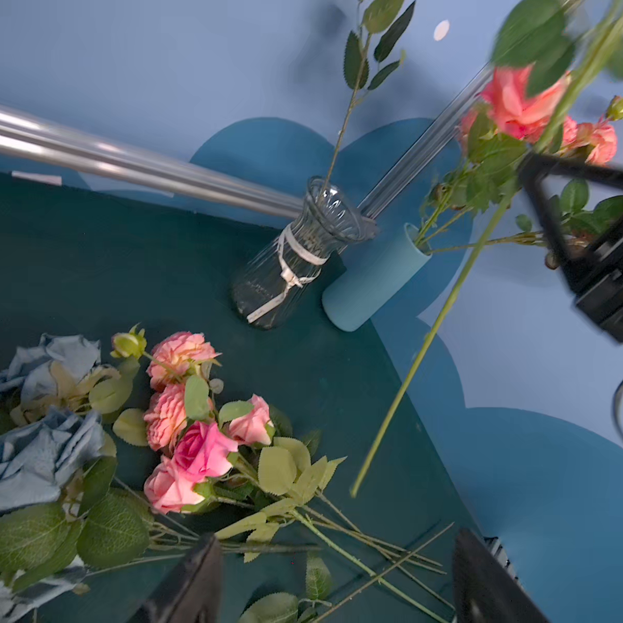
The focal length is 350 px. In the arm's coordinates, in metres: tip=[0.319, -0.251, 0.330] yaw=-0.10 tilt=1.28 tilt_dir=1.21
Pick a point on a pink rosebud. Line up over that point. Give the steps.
Pink rosebud: pixel (203, 448)
Where the gripper would land: (83, 613)
Gap right in the image ≈ 0.038 m
Gap up in the image ≈ 0.114 m
Image right, in the arm's axes = (cos(yaw), sin(yaw)) = (cos(-0.10), sin(-0.10)) = (0.995, -0.100)
Image up, in the arm's axes = (-sin(yaw), cos(yaw)) = (0.100, 0.995)
Move = gap right × image right + gap up × image up = 0.038 × (0.995, -0.100) + 0.114 × (0.100, 0.995) = (0.049, 0.110) m
New position = tip + move = (0.319, -0.251) + (0.049, 0.110) = (0.368, -0.141) m
Length of the move = √(0.049² + 0.110²) = 0.120 m
Lined up to begin with (within 0.02 m)? 0.120 ≥ 0.02, so no
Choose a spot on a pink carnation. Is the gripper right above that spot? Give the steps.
Pink carnation: pixel (186, 347)
Where the gripper would land: (83, 613)
Gap right in the image ≈ -0.004 m
Gap up in the image ≈ 0.212 m
Image right, in the arm's axes = (cos(yaw), sin(yaw)) = (cos(-0.10), sin(-0.10)) = (0.995, -0.100)
Image up, in the arm's axes = (-sin(yaw), cos(yaw)) = (0.100, 0.995)
Move = gap right × image right + gap up × image up = -0.004 × (0.995, -0.100) + 0.212 × (0.100, 0.995) = (0.017, 0.211) m
New position = tip + move = (0.319, -0.251) + (0.017, 0.211) = (0.336, -0.040) m
Length of the move = √(0.017² + 0.211²) = 0.212 m
Lined up (within 0.02 m)? 0.212 ≥ 0.02, so no
